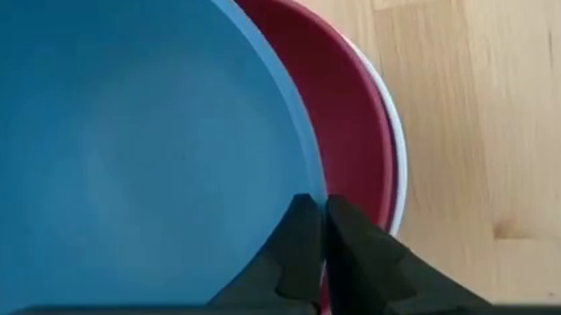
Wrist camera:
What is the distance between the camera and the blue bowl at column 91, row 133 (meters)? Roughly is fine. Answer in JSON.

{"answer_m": 0.15}

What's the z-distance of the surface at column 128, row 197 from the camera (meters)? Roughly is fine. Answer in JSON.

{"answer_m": 0.15}

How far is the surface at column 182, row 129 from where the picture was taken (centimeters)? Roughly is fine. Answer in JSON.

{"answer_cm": 14}

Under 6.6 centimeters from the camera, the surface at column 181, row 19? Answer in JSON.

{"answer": false}

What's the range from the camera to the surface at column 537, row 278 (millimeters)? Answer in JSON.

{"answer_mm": 209}

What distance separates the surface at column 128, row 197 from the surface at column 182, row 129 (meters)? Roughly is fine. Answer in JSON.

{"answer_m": 0.03}

